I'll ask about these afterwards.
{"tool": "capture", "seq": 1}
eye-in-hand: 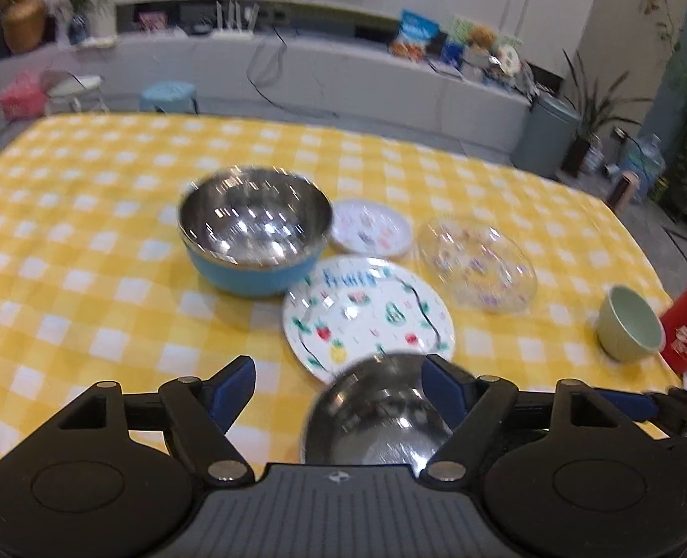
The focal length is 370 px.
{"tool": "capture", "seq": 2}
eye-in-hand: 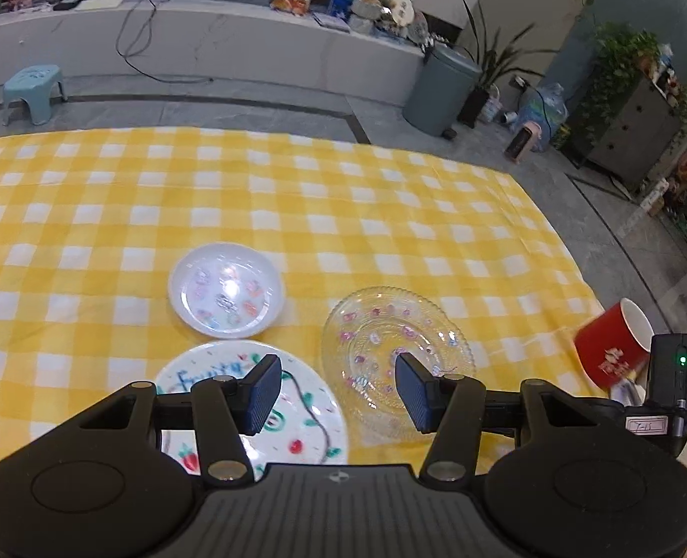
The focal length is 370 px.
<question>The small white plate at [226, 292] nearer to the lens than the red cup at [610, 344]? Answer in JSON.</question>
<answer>{"value": true}</answer>
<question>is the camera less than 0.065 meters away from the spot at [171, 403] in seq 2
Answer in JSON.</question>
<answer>{"value": false}</answer>
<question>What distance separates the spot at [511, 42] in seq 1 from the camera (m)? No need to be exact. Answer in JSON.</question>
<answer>{"value_m": 1.57}</answer>
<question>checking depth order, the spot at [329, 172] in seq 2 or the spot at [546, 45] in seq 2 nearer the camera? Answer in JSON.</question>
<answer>{"value": "spot at [329, 172] in seq 2"}</answer>
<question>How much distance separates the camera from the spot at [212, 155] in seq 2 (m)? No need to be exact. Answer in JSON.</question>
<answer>{"value_m": 0.43}</answer>
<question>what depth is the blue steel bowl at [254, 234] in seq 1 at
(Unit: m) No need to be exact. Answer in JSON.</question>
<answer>{"value_m": 0.33}</answer>
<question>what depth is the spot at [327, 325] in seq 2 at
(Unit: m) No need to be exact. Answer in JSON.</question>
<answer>{"value_m": 0.34}</answer>
